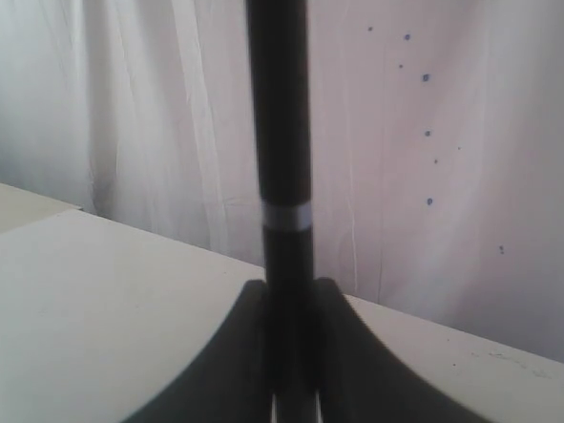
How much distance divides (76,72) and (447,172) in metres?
1.030

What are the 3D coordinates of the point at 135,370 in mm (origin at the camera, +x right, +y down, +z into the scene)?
(-192, 206, 627)

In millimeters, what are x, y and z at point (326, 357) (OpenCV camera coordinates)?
(8, 27, 90)

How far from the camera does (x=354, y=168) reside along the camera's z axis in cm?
81.2

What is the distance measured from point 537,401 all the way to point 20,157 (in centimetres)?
170.6

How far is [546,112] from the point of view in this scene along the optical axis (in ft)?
1.945

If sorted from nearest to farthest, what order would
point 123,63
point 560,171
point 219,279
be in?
point 560,171 → point 219,279 → point 123,63

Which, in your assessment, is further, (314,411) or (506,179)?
(506,179)

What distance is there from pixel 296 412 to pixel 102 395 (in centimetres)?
56.1

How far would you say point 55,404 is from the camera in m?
0.578

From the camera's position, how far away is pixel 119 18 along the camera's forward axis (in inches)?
42.53

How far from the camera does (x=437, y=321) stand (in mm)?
794

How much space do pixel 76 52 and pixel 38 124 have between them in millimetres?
383

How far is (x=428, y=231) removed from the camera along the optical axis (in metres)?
0.758

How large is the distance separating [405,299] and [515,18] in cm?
47.0

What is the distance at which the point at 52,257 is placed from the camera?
983 millimetres

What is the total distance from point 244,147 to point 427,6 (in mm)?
447

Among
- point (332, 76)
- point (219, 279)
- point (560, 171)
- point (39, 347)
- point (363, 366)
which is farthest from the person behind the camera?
point (219, 279)

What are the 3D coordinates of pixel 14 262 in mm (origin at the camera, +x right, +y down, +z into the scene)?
(-543, 102, 969)

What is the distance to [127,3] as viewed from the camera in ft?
3.433

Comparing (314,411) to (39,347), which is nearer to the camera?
(314,411)

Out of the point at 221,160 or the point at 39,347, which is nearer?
the point at 39,347

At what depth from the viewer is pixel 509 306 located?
70.7 cm
